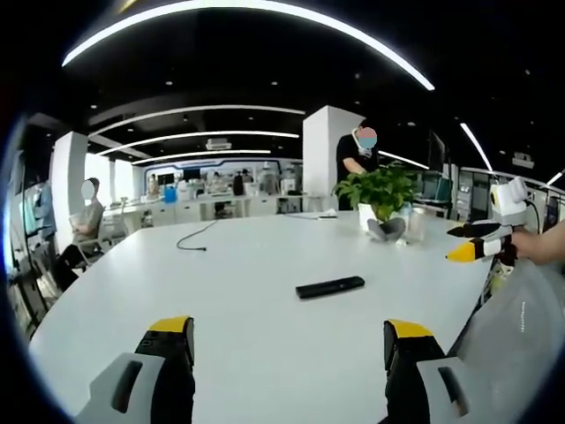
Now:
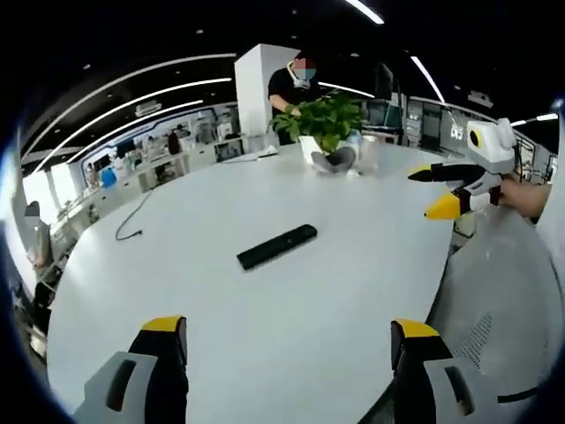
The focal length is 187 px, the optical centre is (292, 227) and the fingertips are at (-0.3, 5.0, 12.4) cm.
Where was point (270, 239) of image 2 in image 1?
[326, 282]
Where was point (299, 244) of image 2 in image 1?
[349, 289]
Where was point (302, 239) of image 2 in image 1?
[351, 286]
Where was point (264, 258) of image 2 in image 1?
[318, 293]
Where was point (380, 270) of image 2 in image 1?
[412, 318]
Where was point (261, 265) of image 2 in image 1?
[315, 298]
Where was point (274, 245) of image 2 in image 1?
[328, 286]
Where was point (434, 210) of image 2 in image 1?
[454, 254]
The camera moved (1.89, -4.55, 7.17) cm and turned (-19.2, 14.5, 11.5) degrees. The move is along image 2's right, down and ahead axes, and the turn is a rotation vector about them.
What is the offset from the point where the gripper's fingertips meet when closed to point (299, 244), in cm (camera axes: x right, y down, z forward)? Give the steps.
Match in image 1: (349, 289)
Lens distortion: too large to triangulate
Depth by eye ≈ 33.2 cm
Right of the camera = (x − centre x) × depth ÷ focal length = (299 − 292) × 33.2 ÷ 187 = 1.2 cm
Down from the camera = (y − centre y) × depth ÷ focal length = (244 − 227) × 33.2 ÷ 187 = 3.0 cm
From the fingertips = (right, down, depth) − fingertips = (1.2, 3.0, 33.2) − (-0.3, 5.0, 12.4) = (1.5, -2.0, 20.8) cm
Would the fingertips close on that exact spot? no
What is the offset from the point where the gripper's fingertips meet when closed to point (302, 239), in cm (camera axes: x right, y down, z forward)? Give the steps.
Match in image 1: (351, 286)
Lens distortion: too large to triangulate
Depth by eye ≈ 33.4 cm
Right of the camera = (x − centre x) × depth ÷ focal length = (302 − 292) × 33.4 ÷ 187 = 1.8 cm
Down from the camera = (y − centre y) × depth ÷ focal length = (239 − 227) × 33.4 ÷ 187 = 2.1 cm
From the fingertips = (right, down, depth) − fingertips = (1.8, 2.1, 33.4) − (-0.3, 5.0, 12.4) = (2.1, -2.9, 21.0) cm
Would the fingertips close on that exact spot? no
